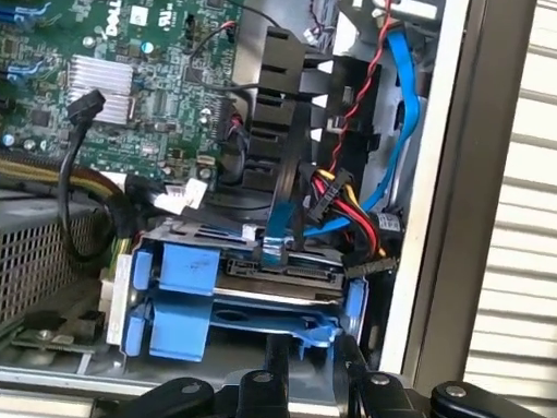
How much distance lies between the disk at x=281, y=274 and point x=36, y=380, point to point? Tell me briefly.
Just about 0.123 m.
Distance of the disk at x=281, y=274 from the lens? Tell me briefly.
I'd say 0.217 m.
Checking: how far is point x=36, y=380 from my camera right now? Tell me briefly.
I'd estimate 0.189 m.
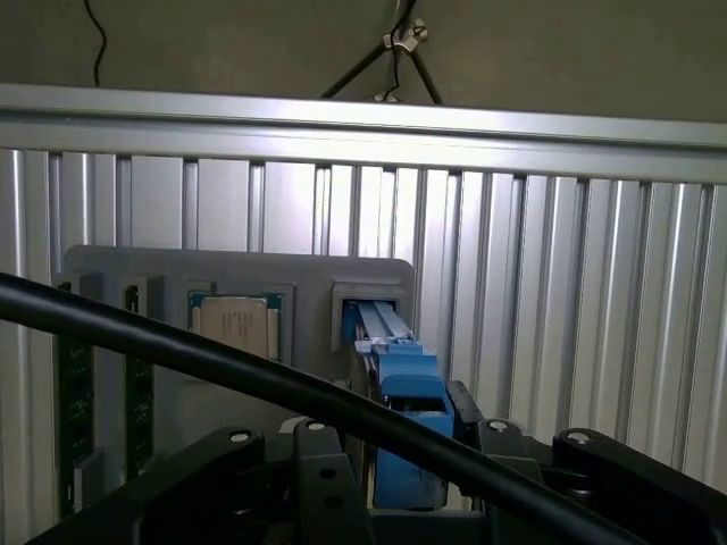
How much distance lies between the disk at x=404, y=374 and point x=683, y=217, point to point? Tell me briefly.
Just about 0.261 m.
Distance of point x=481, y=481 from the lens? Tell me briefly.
I'd say 0.076 m.
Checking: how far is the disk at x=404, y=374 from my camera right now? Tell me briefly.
I'd estimate 0.115 m.
